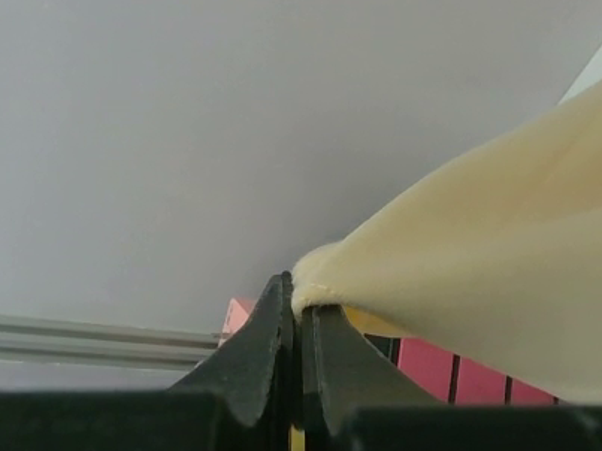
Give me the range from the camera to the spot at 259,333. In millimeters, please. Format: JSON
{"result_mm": 101}

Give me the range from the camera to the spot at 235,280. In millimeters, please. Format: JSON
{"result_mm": 605}

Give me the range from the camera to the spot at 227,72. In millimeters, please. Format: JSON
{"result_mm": 451}

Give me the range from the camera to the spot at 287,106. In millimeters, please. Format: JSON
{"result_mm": 485}

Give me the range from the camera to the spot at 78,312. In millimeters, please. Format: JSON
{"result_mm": 580}

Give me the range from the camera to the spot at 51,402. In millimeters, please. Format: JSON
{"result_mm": 34}

